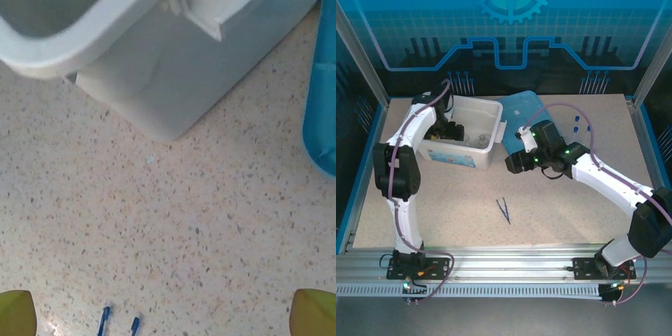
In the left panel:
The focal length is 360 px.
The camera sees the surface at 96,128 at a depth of 0.326 meters.
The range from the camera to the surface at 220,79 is 0.261 meters.
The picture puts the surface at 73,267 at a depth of 0.293 meters.
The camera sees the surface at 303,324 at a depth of 0.086 meters.
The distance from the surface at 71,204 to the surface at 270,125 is 0.178 meters.
